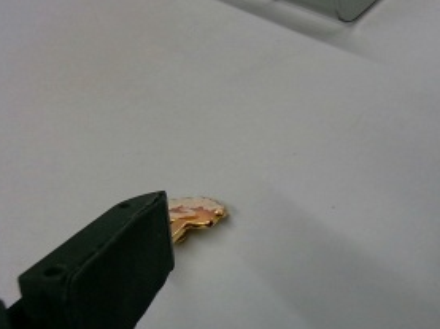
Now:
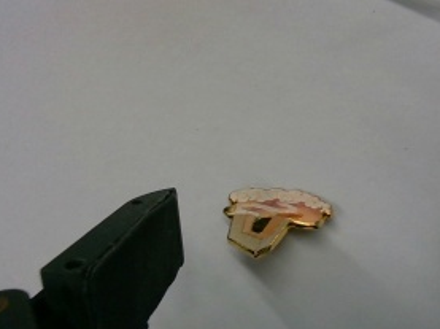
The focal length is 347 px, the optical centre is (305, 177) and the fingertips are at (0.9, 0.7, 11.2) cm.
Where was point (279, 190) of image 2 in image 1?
[185, 198]
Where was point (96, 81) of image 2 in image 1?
[42, 119]
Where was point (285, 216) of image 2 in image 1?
[184, 219]
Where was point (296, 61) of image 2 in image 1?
[210, 88]
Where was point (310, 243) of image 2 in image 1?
[210, 241]
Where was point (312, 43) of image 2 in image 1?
[225, 72]
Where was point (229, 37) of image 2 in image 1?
[156, 73]
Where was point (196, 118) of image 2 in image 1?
[125, 144]
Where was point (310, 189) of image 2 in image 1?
[212, 195]
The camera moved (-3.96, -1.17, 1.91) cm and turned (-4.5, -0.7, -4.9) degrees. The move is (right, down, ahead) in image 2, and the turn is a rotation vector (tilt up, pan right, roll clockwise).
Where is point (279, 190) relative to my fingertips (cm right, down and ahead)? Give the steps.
Match in image 1: (185, 198)
Lens distortion: small
Corrected for the turn = (185, 198) rotated by (4.5, 0.7, 4.9) degrees = (190, 161)
Parallax in x = 190 - 279 = -89 px
Pixels from centre = 190 - 305 = -115 px
Depth = (focal length * move right - pixels from centre * move ahead) / parallax = (347 * (-3.96) - (-115) * 1.91) / (-89) = (-1374.12 - (-219.65)) / (-89) = -1154.47 / (-89) = 13.0 cm
Right of the camera = (x - centre x) * depth / focal length = (279 - 305) * 13.0 / 347 = -1.0 cm
Down from the camera = (y - centre y) * depth / focal length = (190 - 177) * 13.0 / 347 = 0.5 cm
Offset = (right, down, depth) - fingertips = (-1.0, 0.5, 13.0) - (0.9, 0.7, 11.2) = (-1.9, -0.2, 1.8) cm
Is that point where the fingertips would close? no
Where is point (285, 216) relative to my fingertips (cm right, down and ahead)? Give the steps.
Match in image 1: (184, 219)
Lens distortion: small
Corrected for the turn = (184, 219) rotated by (4.5, 0.7, 4.9) degrees = (187, 181)
Parallax in x = 187 - 285 = -98 px
Pixels from centre = 187 - 305 = -118 px
Depth = (focal length * move right - pixels from centre * move ahead) / parallax = (347 * (-3.96) - (-118) * 1.91) / (-98) = (-1374.12 - (-225.38)) / (-98) = -1148.74 / (-98) = 11.7 cm
Right of the camera = (x - centre x) * depth / focal length = (285 - 305) * 11.7 / 347 = -0.7 cm
Down from the camera = (y - centre y) * depth / focal length = (216 - 177) * 11.7 / 347 = 1.3 cm
Offset = (right, down, depth) - fingertips = (-0.7, 1.3, 11.7) - (0.9, 0.7, 11.2) = (-1.6, 0.6, 0.5) cm
Is that point where the fingertips would close? yes
